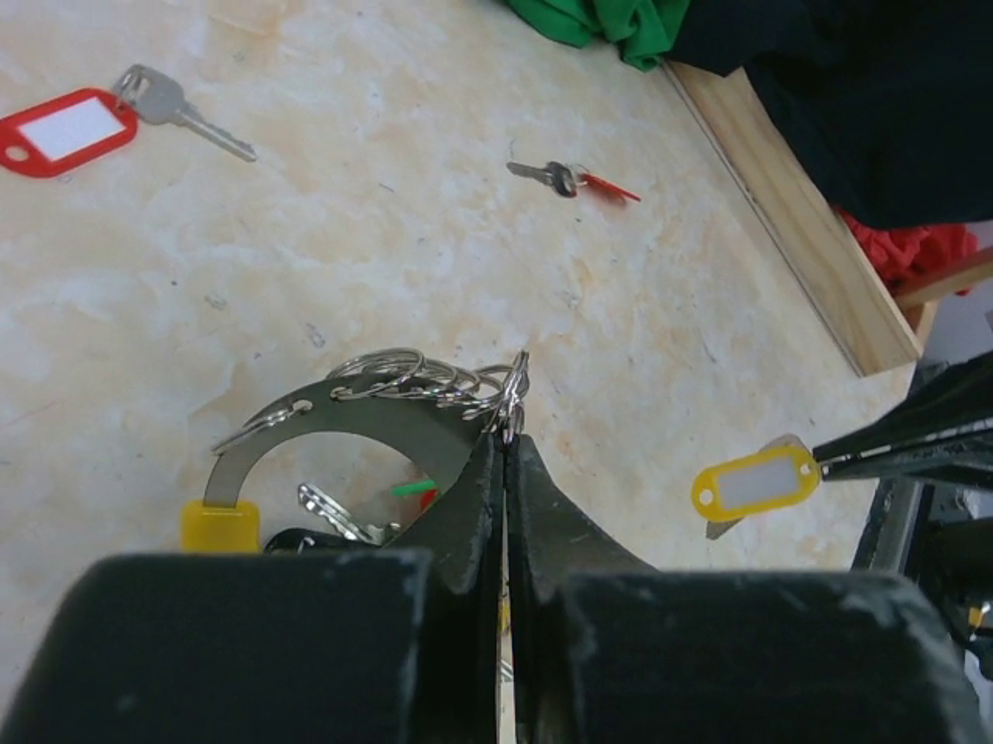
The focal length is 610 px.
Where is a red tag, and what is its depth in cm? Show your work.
Position in the image: (64, 132)
Edges: (53, 99), (77, 164)
Span in pixels = √((77 - 53)² + (164 - 99)²) = 69 px
Physical span ≈ 2.4 cm
Depth = focal length · physical span / span in pixels = 610 · 2.4 / 69 = 21.2 cm
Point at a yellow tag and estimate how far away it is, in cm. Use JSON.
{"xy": [208, 527], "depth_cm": 18.7}
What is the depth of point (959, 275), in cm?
55.4
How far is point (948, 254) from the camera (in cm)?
58.2
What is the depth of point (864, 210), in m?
0.497
